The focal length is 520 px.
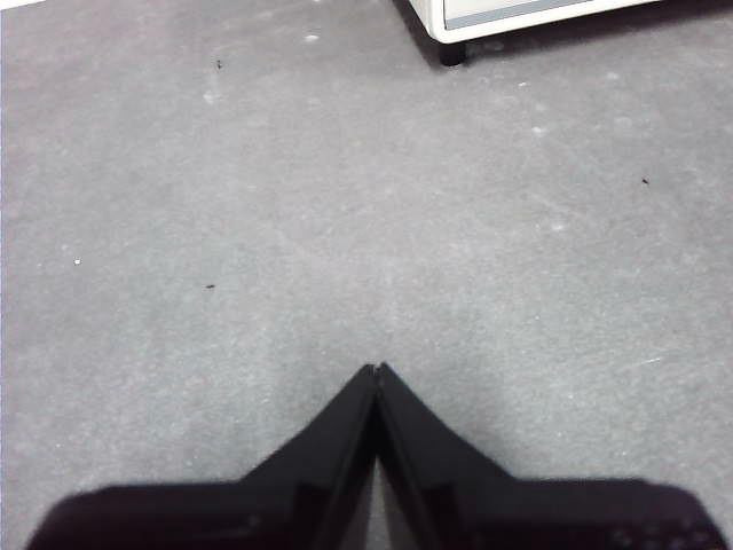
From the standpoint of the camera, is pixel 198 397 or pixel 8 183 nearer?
pixel 198 397

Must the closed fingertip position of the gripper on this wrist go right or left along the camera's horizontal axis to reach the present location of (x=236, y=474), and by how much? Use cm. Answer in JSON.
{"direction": "left", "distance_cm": 4.9}

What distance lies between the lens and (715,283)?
0.689 feet

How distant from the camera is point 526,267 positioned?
229 millimetres

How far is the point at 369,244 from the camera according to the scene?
252 millimetres

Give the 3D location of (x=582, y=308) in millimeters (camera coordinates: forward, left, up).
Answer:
(210, -83, -13)

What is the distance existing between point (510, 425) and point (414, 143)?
0.182 meters

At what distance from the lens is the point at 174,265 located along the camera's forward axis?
0.852ft

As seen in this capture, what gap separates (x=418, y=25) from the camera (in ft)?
1.348

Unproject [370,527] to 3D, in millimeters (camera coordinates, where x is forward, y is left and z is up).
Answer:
(163, 1, -79)

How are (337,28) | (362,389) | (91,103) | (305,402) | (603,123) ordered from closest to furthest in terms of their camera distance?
1. (362,389)
2. (305,402)
3. (603,123)
4. (91,103)
5. (337,28)

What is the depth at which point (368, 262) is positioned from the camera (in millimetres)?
243

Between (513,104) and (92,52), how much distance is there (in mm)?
374

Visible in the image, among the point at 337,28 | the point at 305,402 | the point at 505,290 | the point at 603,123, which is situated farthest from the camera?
the point at 337,28

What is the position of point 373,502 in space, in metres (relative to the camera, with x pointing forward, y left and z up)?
(0.168, 0.000, -0.073)

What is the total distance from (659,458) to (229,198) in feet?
0.773

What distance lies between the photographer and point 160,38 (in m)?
0.461

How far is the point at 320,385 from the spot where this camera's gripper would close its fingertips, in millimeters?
83

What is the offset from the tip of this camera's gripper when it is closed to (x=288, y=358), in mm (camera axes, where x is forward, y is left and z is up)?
(90, 37, -4)

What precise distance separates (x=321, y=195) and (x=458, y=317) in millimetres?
112

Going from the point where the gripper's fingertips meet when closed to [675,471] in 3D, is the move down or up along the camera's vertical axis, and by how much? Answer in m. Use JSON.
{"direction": "down", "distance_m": 0.032}

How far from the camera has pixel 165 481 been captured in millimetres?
184

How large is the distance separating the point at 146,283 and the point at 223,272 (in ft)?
0.127

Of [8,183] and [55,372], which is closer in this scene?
[55,372]

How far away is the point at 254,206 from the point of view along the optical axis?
0.931 ft

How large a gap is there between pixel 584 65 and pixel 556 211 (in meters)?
0.144
